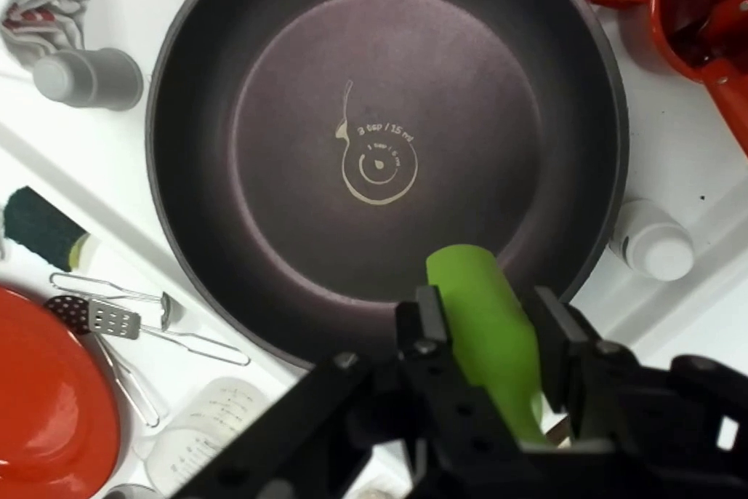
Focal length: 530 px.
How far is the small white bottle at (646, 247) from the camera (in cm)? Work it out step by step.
True size ≈ 4.1 cm
Edge pixels: (629, 267), (672, 218)
Size in the image = √((672 - 629)² + (267 - 218)²) = 65 px
Distance = focal length × true size / size in the image = 530 × 4.1 / 65 = 33.4 cm
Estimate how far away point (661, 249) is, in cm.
32.4
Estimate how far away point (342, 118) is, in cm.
39.1
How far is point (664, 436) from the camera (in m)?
0.09
